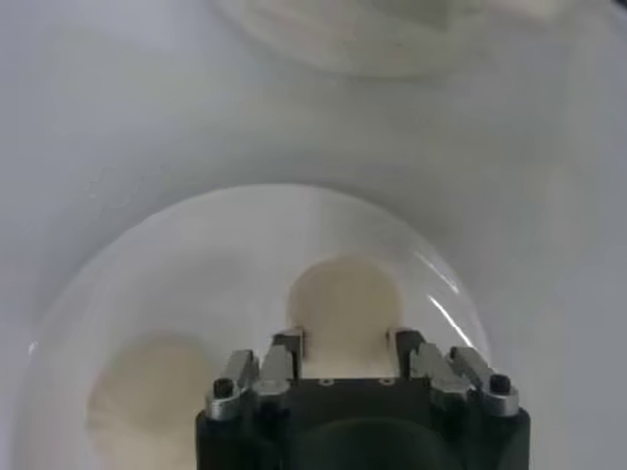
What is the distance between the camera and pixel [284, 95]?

around 29cm

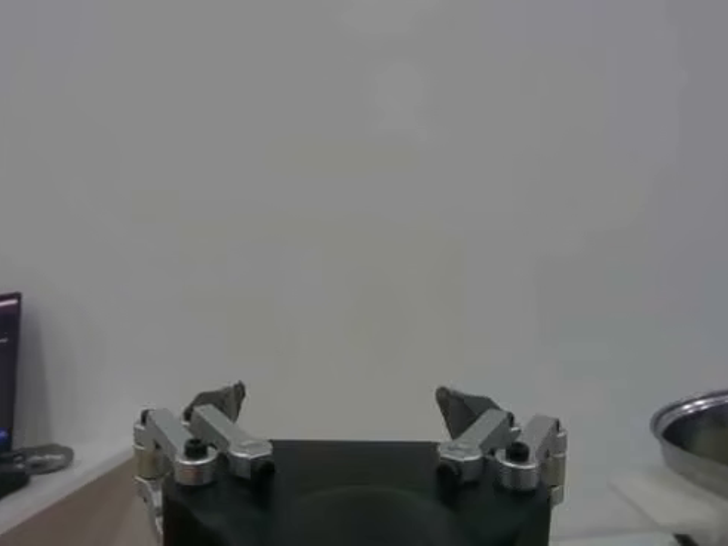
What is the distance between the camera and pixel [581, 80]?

around 70cm

